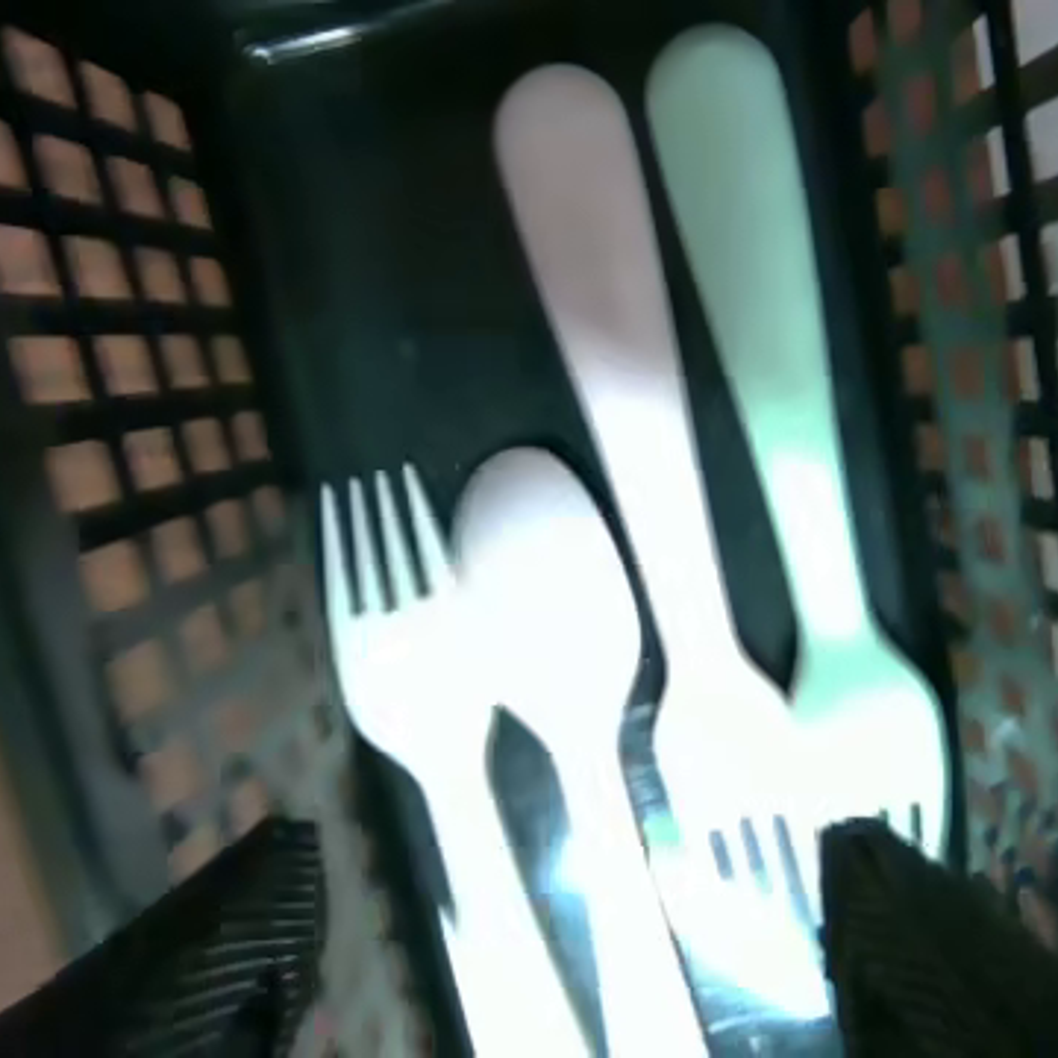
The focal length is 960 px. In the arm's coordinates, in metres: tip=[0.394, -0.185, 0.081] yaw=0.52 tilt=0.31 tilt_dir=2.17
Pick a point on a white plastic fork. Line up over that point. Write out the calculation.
White plastic fork: pixel (409, 674)
Going straight down, the gripper lands at: (560, 647)
Gap right in the picture ≈ -0.027 m
Gap up in the picture ≈ -0.005 m
Picture right, in the arm's axes = (cos(yaw), sin(yaw)) = (cos(0.52), sin(0.52)) = (0.868, 0.497)
Picture up, in the arm's axes = (-sin(yaw), cos(yaw)) = (-0.497, 0.868)
Move = gap right × picture right + gap up × picture up = -0.027 × (0.868, 0.497) + (-0.005) × (-0.497, 0.868) = (-0.021, -0.018) m
Target = tip + move = (0.394, -0.185) + (-0.021, -0.018) = (0.373, -0.203) m
Distance to move = √((-0.021)² + (-0.018)²) = 0.028 m
Lined up already (within 0.02 m)? 0.028 ≥ 0.02, so no
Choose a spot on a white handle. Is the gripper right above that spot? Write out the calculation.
White handle: pixel (565, 142)
Going straight down, the gripper lands at: (560, 647)
Gap right in the picture ≈ 0.000 m
Gap up in the picture ≈ 0.089 m
Picture right, in the arm's axes = (cos(yaw), sin(yaw)) = (cos(0.52), sin(0.52)) = (0.868, 0.497)
Picture up, in the arm's axes = (-sin(yaw), cos(yaw)) = (-0.497, 0.868)
Move = gap right × picture right + gap up × picture up = 0.000 × (0.868, 0.497) + 0.089 × (-0.497, 0.868) = (-0.044, 0.077) m
Target = tip + move = (0.394, -0.185) + (-0.044, 0.077) = (0.350, -0.108) m
Distance to move = √((-0.044)² + 0.077²) = 0.089 m
Lined up (within 0.02 m)? 0.089 ≥ 0.02, so no
